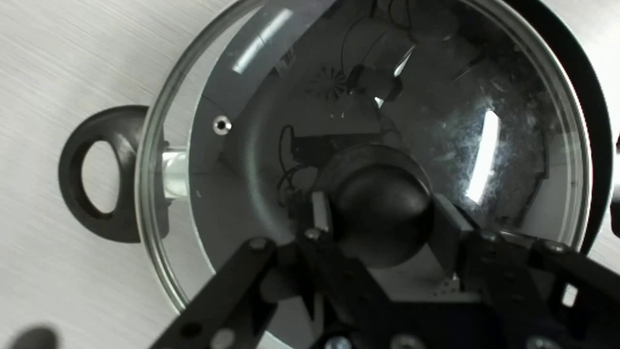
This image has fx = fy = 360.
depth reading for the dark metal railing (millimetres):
not found
